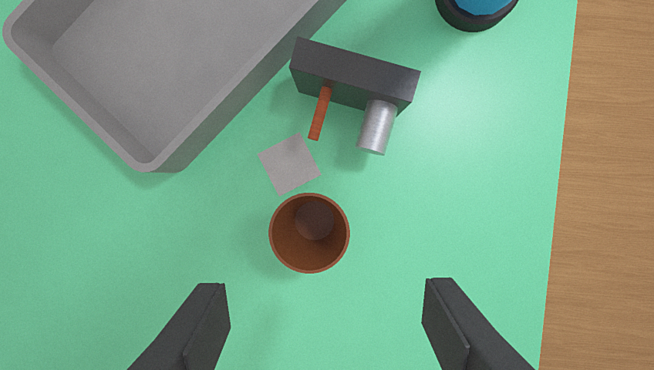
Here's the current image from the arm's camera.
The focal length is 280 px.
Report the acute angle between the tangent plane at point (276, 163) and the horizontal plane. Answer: ~0°
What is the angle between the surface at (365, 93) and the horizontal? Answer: ~89°
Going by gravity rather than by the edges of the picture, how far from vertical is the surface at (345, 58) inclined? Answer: ~90°
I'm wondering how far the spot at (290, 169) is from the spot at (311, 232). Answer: ~0.078 m
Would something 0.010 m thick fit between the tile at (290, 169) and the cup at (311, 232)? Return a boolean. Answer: true
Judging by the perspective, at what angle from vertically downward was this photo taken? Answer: ~2°
